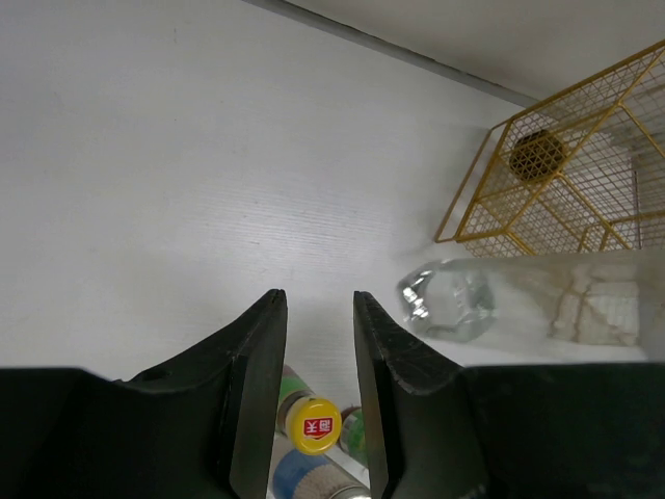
Input: please estimate depth for the yellow cap
No need to be exact. Answer in a sentence.
Output: The depth is 0.24m.
